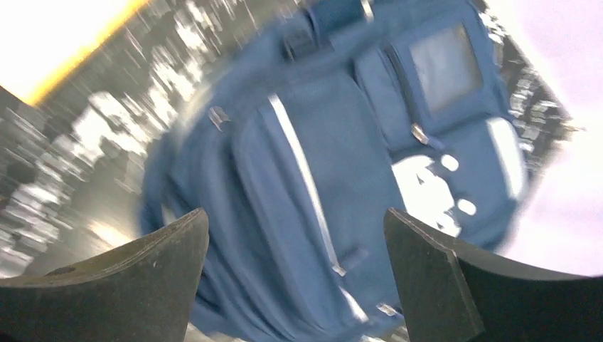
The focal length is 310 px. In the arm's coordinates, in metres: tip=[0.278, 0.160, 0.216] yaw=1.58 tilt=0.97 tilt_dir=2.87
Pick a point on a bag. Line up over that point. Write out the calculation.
Bag: at (353, 126)
Going straight down, the gripper lands at: (239, 201)
Gap right in the image ≈ 0.111 m
Gap up in the image ≈ 0.070 m
Image right, in the arm's axes = (cos(yaw), sin(yaw)) = (cos(1.58), sin(1.58)) = (-0.009, 1.000)
Image up, in the arm's axes = (-sin(yaw), cos(yaw)) = (-1.000, -0.009)
Move = gap right × image right + gap up × image up = 0.111 × (-0.009, 1.000) + 0.070 × (-1.000, -0.009) = (-0.071, 0.110) m
New position = tip + move = (0.278, 0.160) + (-0.071, 0.110) = (0.207, 0.270) m
Length of the move = √((-0.071)² + 0.110²) = 0.131 m
Lined up already (within 0.02 m)? 0.131 ≥ 0.02, so no
